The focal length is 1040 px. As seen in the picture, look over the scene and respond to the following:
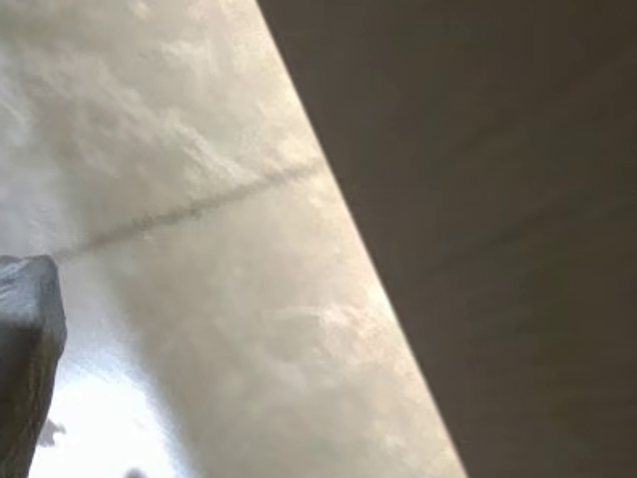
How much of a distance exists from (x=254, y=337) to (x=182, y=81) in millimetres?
157

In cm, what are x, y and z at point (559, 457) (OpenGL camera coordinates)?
(7.7, -7.0, -32.1)

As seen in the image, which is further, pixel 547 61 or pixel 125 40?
pixel 125 40

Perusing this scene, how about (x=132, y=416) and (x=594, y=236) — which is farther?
(x=132, y=416)

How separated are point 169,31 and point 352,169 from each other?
0.903 ft

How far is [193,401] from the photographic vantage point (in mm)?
578

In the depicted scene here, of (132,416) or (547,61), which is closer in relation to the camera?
(547,61)

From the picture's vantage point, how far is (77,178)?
593 millimetres

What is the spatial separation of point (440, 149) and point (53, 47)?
0.350 metres

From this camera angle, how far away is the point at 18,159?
588 mm

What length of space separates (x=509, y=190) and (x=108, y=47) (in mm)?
379

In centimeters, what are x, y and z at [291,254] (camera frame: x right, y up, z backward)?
(-1.4, -1.1, -61.4)

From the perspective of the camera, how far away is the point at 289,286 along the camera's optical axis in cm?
60.9

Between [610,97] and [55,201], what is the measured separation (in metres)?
0.407

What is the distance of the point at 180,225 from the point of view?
0.601 metres

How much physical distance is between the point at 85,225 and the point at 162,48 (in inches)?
4.59

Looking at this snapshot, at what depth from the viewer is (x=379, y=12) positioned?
0.328 m

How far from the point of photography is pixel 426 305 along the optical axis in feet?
1.232

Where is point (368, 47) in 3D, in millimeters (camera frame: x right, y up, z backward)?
(17, 61, -343)

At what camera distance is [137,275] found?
1.930 ft

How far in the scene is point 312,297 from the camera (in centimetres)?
61.1
